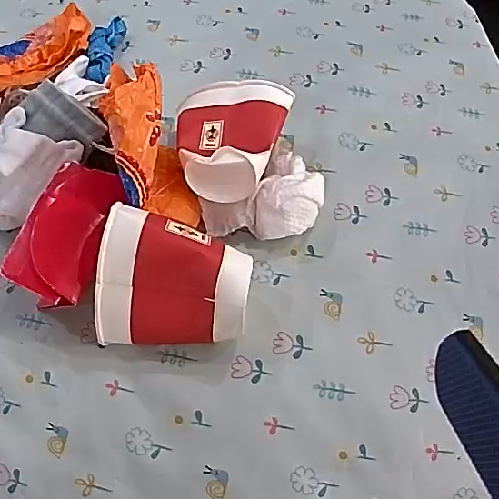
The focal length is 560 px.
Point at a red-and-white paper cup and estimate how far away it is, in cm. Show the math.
Location: (167, 284)
Edges: (97, 271), (248, 293)
Size in the image = √((248 − 97)² + (293 − 271)²) = 153 px
Real size ≈ 8.6 cm
Depth = focal length × real size ÷ size in the image = 560 × 8.6 ÷ 153 = 31.5 cm
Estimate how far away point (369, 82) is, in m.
0.466
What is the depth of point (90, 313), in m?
0.350
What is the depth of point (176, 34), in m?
0.522
